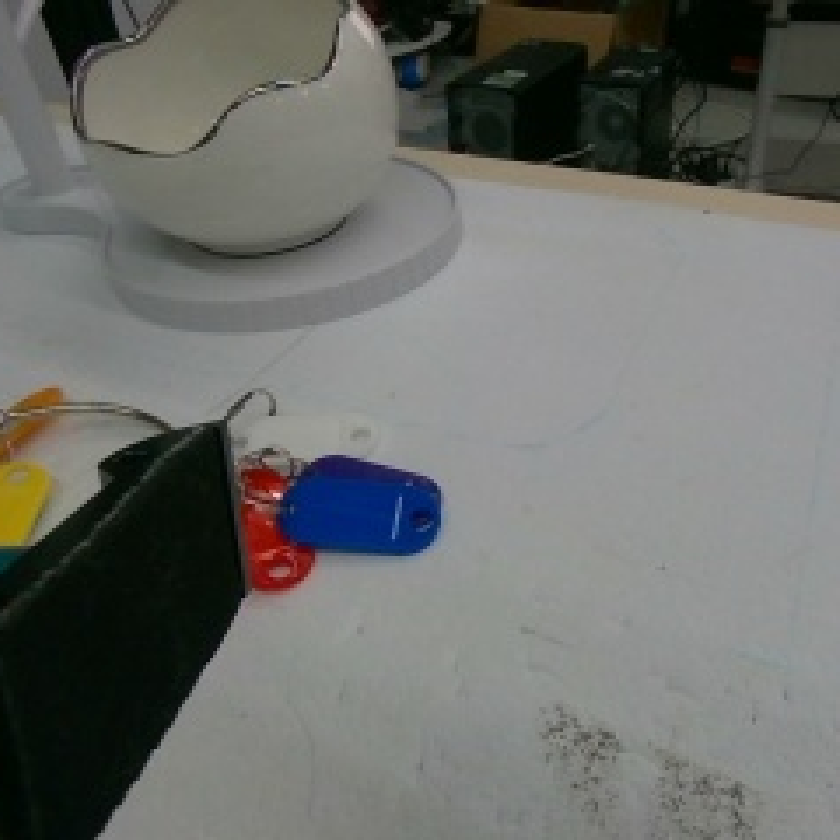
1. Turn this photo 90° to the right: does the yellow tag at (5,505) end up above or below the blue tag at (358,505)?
above
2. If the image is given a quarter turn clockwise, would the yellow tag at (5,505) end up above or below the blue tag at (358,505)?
above
